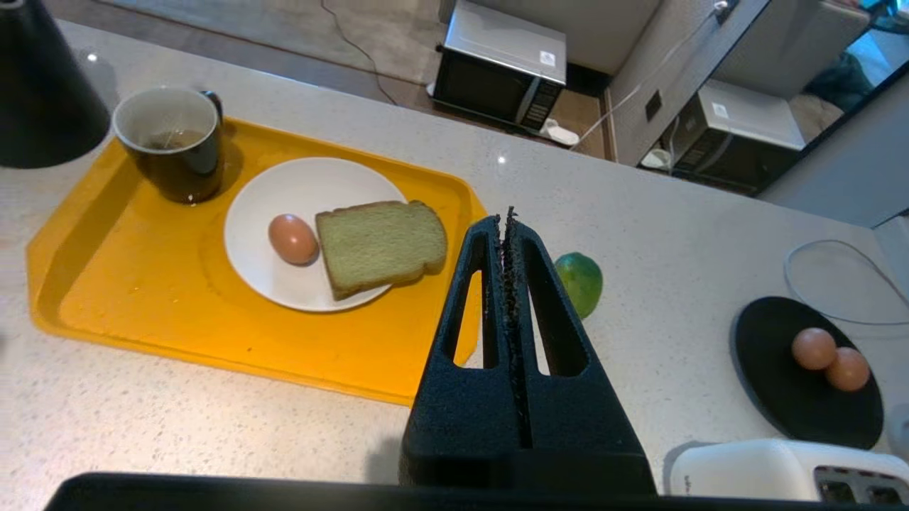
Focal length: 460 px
Which is larger in real life: the bread or the pinkish-brown egg?
=> bread
If the robot picked up the pinkish-brown egg, which horizontal direction would it need to carry it to reach the white toaster?
=> right
Left or right: which way does the white plate @ [307, 187] travel to reach the white toaster in this shot?
=> right
Horizontally in the photo, is the path from the bread to the white toaster to the right or to the left?
=> right
On screen, must the white toaster move down or up to reach the white plate @ [307, 187]?
=> up
